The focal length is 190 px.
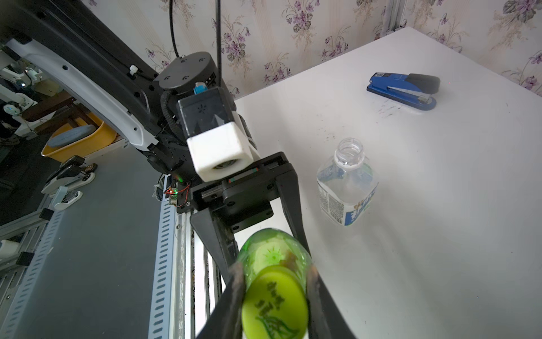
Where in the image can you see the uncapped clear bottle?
(346, 184)

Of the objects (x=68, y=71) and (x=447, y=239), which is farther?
(x=447, y=239)

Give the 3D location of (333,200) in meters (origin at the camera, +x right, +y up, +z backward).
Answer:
(0.078, -0.039, -0.247)

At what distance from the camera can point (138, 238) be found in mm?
450

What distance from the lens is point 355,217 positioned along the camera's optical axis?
0.858 ft

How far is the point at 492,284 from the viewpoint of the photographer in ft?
0.85

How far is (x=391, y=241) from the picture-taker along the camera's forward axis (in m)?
0.32

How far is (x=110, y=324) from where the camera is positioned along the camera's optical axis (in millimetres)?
364

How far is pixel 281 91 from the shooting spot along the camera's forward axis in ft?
2.01

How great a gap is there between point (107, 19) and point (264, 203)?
63.8cm

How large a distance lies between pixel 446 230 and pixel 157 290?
1.735 ft

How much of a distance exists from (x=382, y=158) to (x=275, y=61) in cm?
48.9

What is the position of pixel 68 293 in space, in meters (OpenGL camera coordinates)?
(-0.454, -0.258, -0.420)

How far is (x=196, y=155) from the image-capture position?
10.6 centimetres

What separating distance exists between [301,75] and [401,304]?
1.948ft

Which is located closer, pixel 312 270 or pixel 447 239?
pixel 312 270

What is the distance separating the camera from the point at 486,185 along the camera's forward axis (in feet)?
1.07

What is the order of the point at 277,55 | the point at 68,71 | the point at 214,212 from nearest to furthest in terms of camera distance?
the point at 214,212 < the point at 68,71 < the point at 277,55
